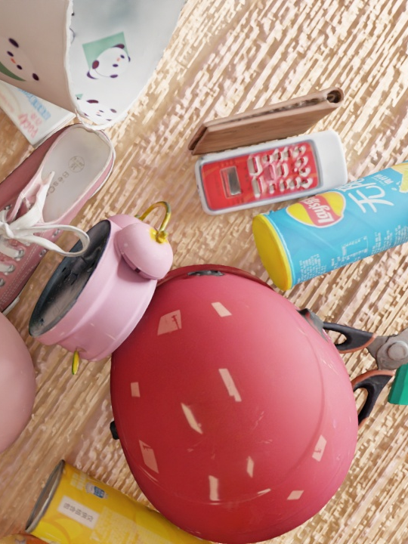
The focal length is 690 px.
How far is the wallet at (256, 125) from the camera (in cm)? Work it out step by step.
Opposite edges: (188, 146), (340, 103)
Physical size ≈ 13.4 cm
Size in the image = √((340 − 188)² + (146 − 103)²) = 158 px
Distance from the camera = focal length × physical size ÷ size in the image = 690 × 13.4 ÷ 158 = 58.5 cm
